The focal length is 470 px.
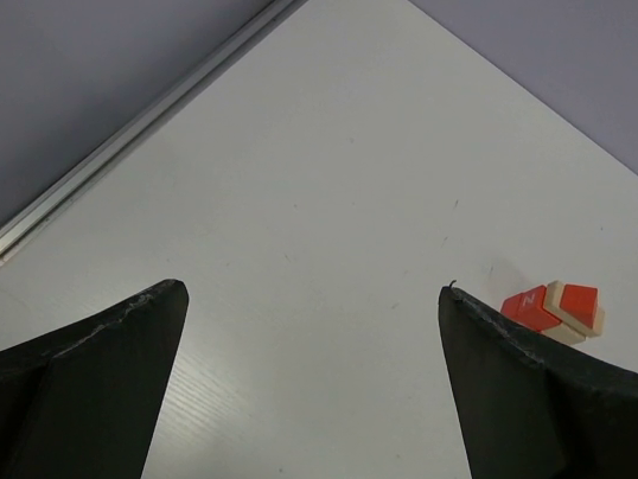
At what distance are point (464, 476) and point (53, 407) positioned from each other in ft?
1.37

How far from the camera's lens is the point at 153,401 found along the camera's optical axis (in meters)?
0.13

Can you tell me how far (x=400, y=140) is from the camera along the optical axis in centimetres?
54.8

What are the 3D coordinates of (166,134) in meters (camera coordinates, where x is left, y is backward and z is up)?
(0.147, -0.453, 0.102)

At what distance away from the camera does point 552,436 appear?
0.237 ft

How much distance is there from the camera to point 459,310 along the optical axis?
124mm

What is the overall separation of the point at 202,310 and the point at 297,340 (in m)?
0.09

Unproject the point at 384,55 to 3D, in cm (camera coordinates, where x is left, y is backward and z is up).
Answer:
(-8.5, -60.1, 23.9)

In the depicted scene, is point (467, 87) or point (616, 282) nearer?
point (616, 282)

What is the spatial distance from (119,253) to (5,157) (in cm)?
11.4

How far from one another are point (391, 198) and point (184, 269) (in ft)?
0.77

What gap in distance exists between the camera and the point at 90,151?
455 mm

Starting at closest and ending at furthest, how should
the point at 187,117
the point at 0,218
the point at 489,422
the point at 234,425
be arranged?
the point at 489,422 < the point at 234,425 < the point at 0,218 < the point at 187,117

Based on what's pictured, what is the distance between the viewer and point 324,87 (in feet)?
1.78

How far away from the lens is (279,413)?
0.38 metres

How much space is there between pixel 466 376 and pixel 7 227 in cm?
40.3

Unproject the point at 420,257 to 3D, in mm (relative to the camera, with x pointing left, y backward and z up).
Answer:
(-107, -490, -19)

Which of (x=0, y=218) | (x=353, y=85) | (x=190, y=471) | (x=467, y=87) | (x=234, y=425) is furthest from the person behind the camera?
(x=467, y=87)

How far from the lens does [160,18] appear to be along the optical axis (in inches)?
17.54

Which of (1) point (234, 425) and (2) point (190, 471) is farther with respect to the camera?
(1) point (234, 425)

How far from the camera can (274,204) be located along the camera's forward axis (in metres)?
0.46

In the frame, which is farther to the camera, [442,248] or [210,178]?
[442,248]

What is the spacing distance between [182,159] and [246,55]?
0.16 meters
